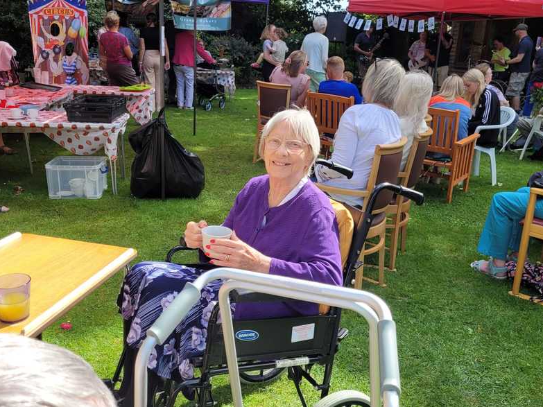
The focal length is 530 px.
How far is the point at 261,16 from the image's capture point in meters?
16.9

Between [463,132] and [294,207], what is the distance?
4.01m

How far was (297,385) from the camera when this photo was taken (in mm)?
2200

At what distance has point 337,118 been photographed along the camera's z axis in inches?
237

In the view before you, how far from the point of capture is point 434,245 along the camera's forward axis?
456 cm

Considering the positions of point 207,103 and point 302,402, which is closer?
point 302,402

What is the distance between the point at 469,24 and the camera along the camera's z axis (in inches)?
675

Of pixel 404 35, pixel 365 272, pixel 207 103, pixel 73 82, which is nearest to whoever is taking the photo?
pixel 365 272

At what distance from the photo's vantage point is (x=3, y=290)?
1722 mm

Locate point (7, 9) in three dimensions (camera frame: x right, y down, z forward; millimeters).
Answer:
(-6123, -4514, 12165)

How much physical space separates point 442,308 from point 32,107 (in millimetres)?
4124

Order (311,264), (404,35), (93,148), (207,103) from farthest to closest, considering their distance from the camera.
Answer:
(404,35) > (207,103) > (93,148) > (311,264)

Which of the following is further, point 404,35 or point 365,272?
point 404,35

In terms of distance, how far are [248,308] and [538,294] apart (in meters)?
2.63

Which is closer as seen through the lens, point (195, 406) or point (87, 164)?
point (195, 406)

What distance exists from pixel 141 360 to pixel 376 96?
10.4 feet

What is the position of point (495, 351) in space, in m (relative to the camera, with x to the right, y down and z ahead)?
(1.27, 0.84, 3.09)

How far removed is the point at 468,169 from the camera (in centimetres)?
585

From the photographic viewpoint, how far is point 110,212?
189 inches

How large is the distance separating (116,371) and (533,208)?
2836 millimetres

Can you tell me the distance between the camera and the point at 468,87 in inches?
238

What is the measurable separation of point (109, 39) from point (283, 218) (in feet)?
22.6

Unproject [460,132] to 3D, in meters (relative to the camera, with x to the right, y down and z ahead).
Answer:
(1.97, -0.74, 5.67)
